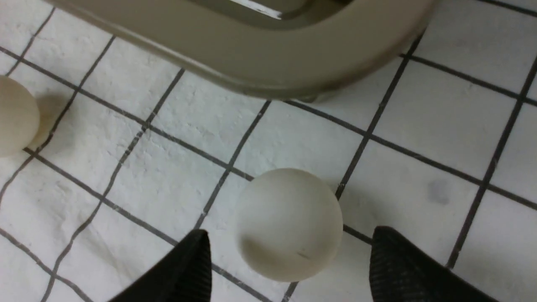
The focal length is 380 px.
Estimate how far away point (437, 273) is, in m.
0.087
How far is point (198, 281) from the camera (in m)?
0.103
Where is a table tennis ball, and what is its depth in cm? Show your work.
Location: (290, 220)
Opposite edges: (284, 281), (293, 169)
Size in the image = √((293 - 284)² + (281 - 169)²) = 112 px
Physical size ≈ 3.8 cm
Depth = focal length × physical size / size in the image = 380 × 3.8 / 112 = 12.9 cm
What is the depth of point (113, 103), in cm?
19.2
